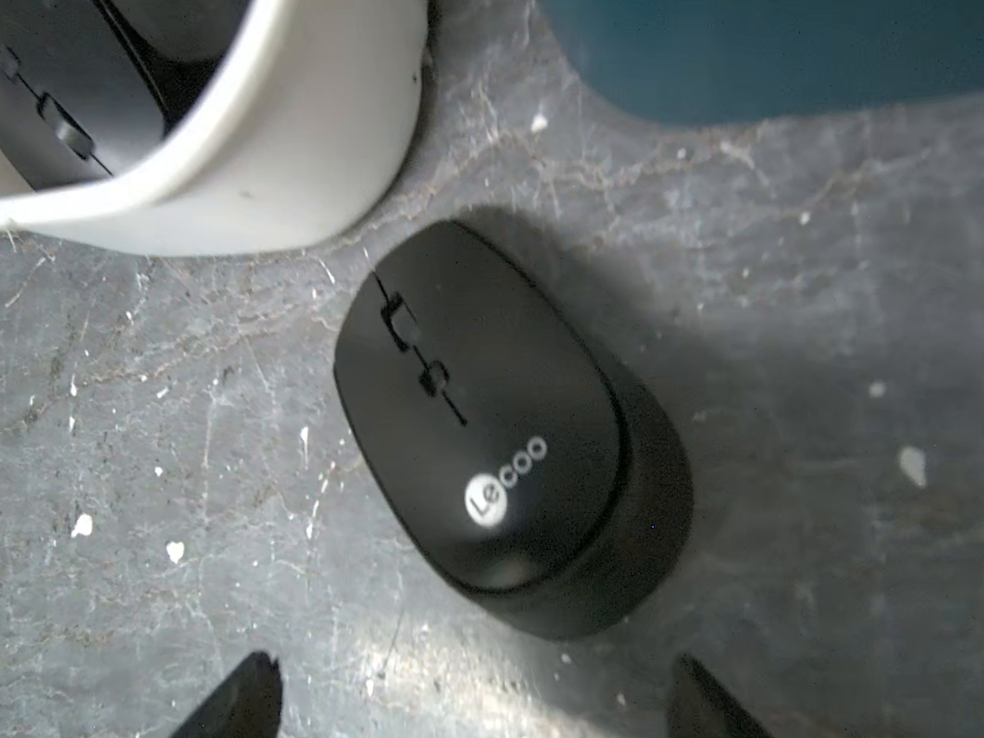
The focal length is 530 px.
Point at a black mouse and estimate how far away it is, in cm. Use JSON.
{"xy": [518, 442], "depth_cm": 10.2}
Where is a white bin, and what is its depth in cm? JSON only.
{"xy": [283, 154], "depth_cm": 11.3}
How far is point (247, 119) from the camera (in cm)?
10.1
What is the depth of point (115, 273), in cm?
20.7
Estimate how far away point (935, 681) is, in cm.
9.7
